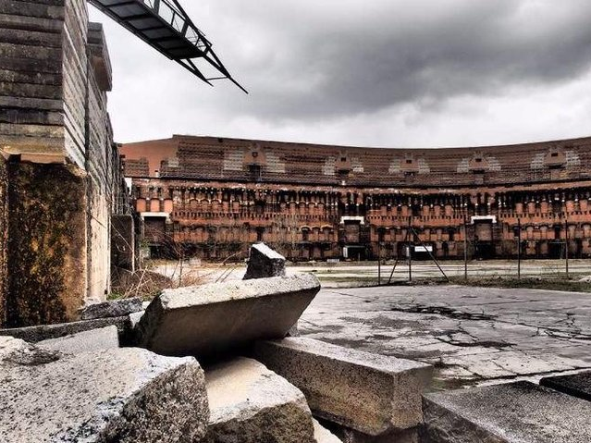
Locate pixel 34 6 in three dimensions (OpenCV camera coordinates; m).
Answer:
(-2.64, -2.19, 4.68)

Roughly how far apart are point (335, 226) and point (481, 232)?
1121 centimetres

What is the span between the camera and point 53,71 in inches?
184

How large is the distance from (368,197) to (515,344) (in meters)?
34.3

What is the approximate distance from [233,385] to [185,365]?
0.68 metres

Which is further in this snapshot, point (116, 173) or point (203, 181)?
point (203, 181)

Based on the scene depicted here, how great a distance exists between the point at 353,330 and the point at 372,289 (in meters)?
5.56

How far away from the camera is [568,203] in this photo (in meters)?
35.6

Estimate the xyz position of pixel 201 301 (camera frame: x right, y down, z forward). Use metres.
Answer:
(-0.42, 0.36, 2.05)

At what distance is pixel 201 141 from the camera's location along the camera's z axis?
124ft

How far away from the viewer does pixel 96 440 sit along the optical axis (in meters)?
1.01

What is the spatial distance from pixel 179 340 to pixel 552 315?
5092 millimetres

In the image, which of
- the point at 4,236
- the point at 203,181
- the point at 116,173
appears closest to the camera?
the point at 4,236

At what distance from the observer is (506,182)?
38443 mm

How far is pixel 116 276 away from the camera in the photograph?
330 inches

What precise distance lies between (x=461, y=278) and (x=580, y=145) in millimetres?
33658

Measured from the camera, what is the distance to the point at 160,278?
317 inches

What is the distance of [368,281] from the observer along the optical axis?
13.0 meters

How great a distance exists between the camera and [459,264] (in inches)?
1089

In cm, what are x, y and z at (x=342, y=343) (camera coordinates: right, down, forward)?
(41, 107, 403)

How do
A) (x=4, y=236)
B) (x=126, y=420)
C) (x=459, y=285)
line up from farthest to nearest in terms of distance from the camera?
(x=459, y=285)
(x=4, y=236)
(x=126, y=420)

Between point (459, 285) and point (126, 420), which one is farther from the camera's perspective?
point (459, 285)

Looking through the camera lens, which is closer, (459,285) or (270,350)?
(270,350)
